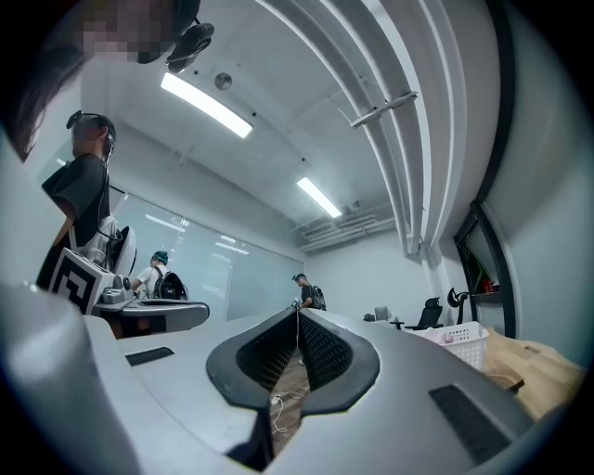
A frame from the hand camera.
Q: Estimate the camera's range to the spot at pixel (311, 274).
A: 414.8 centimeters.
